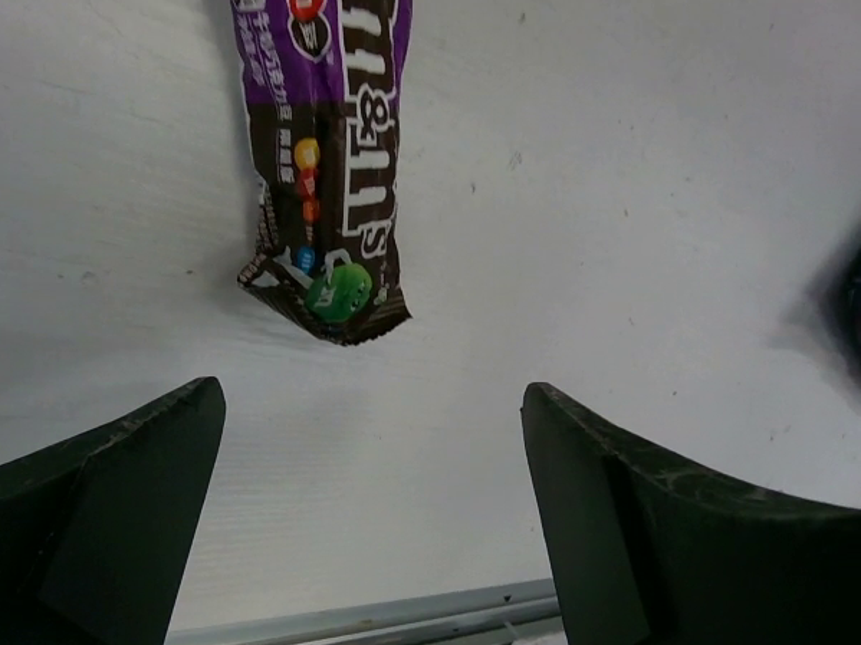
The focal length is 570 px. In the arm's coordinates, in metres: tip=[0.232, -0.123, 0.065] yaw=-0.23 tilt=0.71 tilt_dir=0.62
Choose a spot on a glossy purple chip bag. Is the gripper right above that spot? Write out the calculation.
Glossy purple chip bag: at (322, 43)
Where the gripper would land: (304, 333)
Error right in the image: about -0.001 m
Error up in the image: about 0.085 m
Image right, in the arm's axes = (cos(yaw), sin(yaw)) = (cos(-0.23), sin(-0.23)) = (0.974, -0.228)
Image up, in the arm's axes = (-sin(yaw), cos(yaw)) = (0.228, 0.974)
Move = error right * image right + error up * image up = -0.001 * (0.974, -0.228) + 0.085 * (0.228, 0.974) = (0.018, 0.083) m
New position = tip + move = (0.232, -0.123) + (0.018, 0.083) = (0.250, -0.040) m
Distance to move = sqrt(0.018^2 + 0.083^2) = 0.085 m
Lined up (within 0.02 m)? 0.085 >= 0.02, so no
